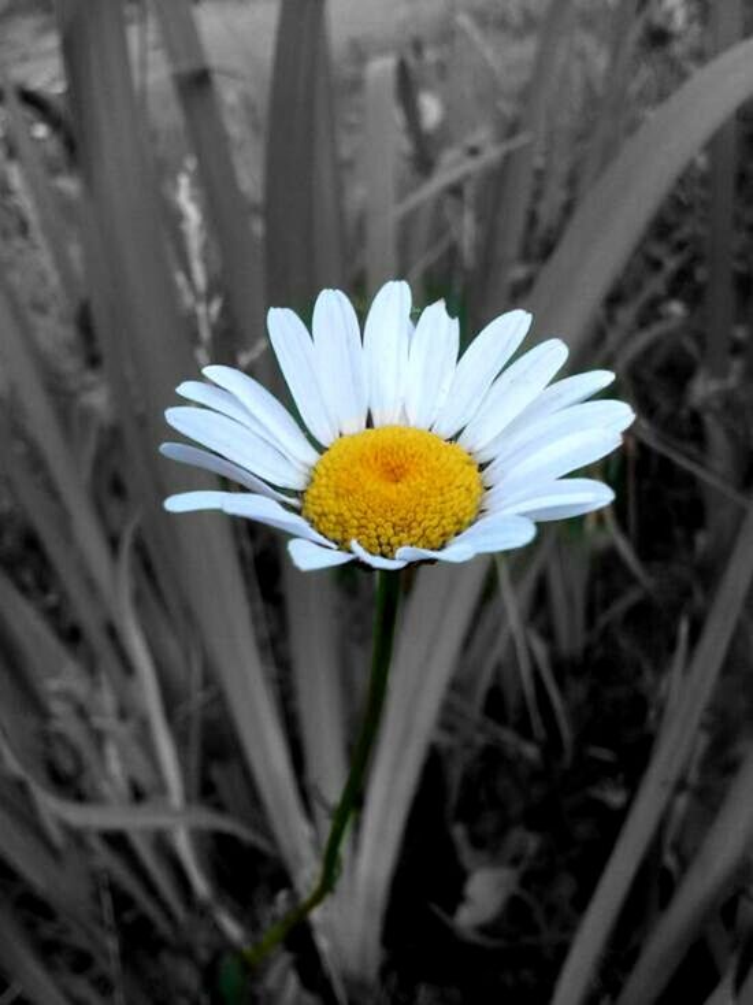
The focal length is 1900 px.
1. Length of the straight line joining the white daisy flower at pixel column 399, row 434 and the yellow disc florets at pixel column 393, row 490?
1.1 centimetres
2. The green stem at pixel column 353, row 775 and the blade of grass at pixel column 404, row 742: which of them is farther from the lens?
the blade of grass
3. what depth is the yellow disc florets at pixel column 393, row 490 at
19.9 centimetres
4. Please report the distance between the lens and the white daisy flower at pixel column 399, row 434.
20.8 centimetres
